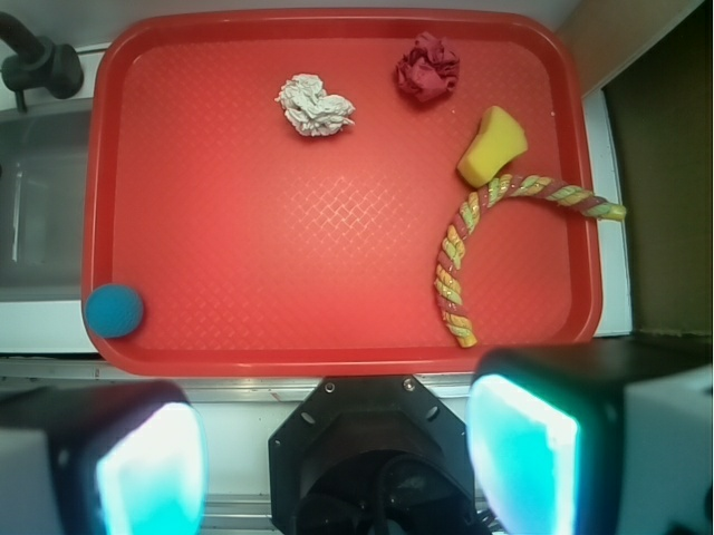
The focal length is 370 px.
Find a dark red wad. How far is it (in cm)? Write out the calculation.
Position in the image: (426, 67)
Edge pixels: (412, 97), (446, 45)
Size in the image = sqrt((446 - 412)^2 + (97 - 45)^2) = 62 px
True size: about 4.5 cm
Depth = focal length * true size / size in the image = 370 * 4.5 / 62 = 26.9 cm
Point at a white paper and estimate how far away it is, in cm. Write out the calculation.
Position in the image: (315, 106)
Edge pixels: (283, 85), (340, 130)
Size in the image = sqrt((340 - 283)^2 + (130 - 85)^2) = 73 px
True size: about 5.9 cm
Depth = focal length * true size / size in the image = 370 * 5.9 / 73 = 29.9 cm
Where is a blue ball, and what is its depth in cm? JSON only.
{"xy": [115, 311], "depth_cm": 26.4}
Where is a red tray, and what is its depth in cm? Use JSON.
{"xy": [336, 323], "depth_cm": 28.7}
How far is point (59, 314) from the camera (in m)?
0.289
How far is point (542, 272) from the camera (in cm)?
29.5
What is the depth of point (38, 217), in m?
0.298
